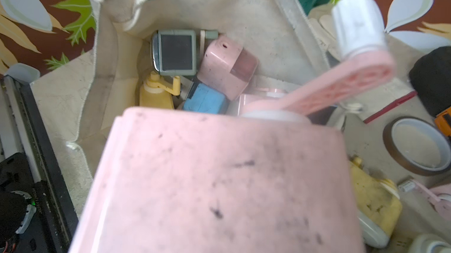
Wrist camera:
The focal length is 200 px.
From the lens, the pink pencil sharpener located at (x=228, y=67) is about 29cm away.
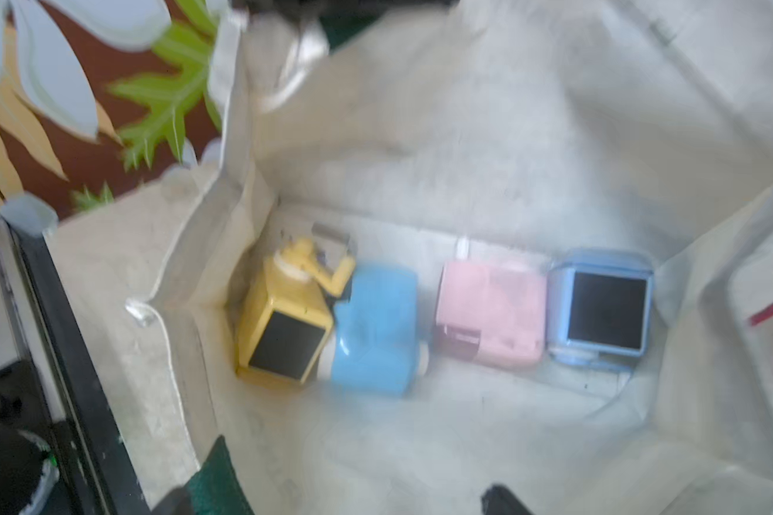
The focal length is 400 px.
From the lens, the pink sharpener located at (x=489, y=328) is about 29cm away.
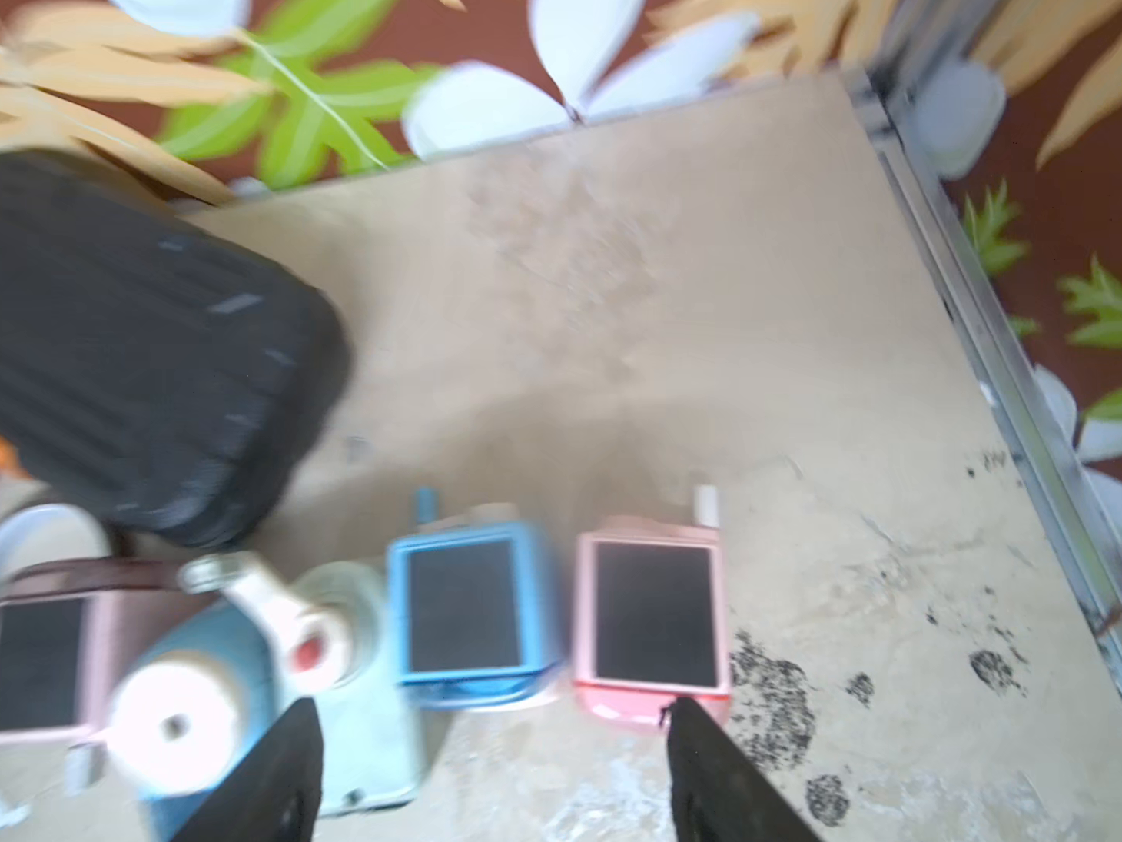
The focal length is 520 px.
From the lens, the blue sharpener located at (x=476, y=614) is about 18cm away.
